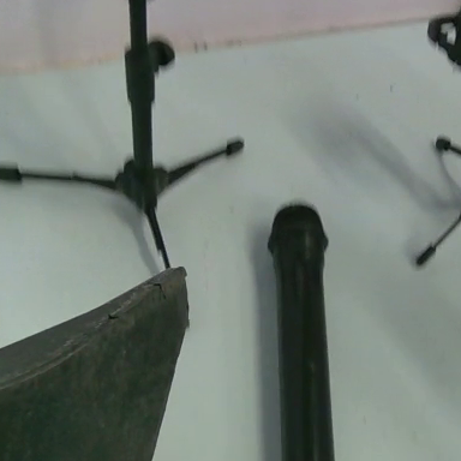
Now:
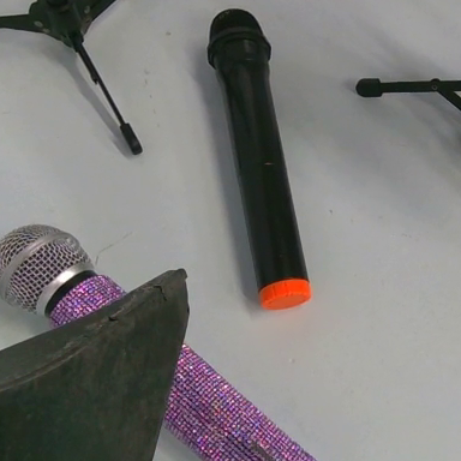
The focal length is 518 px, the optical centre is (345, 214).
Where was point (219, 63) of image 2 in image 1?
[278, 252]
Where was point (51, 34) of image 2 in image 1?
[126, 194]
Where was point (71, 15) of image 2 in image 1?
[152, 187]
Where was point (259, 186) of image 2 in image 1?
[301, 389]
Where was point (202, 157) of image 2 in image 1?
[244, 342]
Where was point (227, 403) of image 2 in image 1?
out of view
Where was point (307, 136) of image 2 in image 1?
[349, 334]
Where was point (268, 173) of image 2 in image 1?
[311, 376]
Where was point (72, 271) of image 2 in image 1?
out of view
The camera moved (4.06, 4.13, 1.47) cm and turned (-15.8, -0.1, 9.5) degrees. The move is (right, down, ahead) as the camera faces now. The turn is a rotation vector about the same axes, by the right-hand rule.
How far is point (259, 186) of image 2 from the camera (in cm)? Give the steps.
Same point in image 1: (301, 389)
Lens distortion: small
Corrected for the turn = (301, 389) rotated by (15.8, 0.1, -9.5) degrees = (321, 245)
Parallax in x = 321 − 259 = 62 px
Pixels from centre = 321 − 345 = -24 px
Depth = (focal length × move right − pixels from centre × move ahead) / parallax = (518 × 4.06 − (-24) × 1.47) / 62 = (2103.08 − (-35.28)) / 62 = 2138.36 / 62 = 34.5 cm
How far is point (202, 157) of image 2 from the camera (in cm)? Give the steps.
Same point in image 1: (244, 342)
Lens distortion: small
Corrected for the turn = (244, 342) rotated by (15.8, 0.1, -9.5) degrees = (258, 211)
Parallax in x = 258 − 202 = 56 px
Pixels from centre = 258 − 345 = -87 px
Depth = (focal length × move right − pixels from centre × move ahead) / parallax = (518 × 4.06 − (-87) × 1.47) / 56 = (2103.08 − (-127.89)) / 56 = 2230.97 / 56 = 39.8 cm
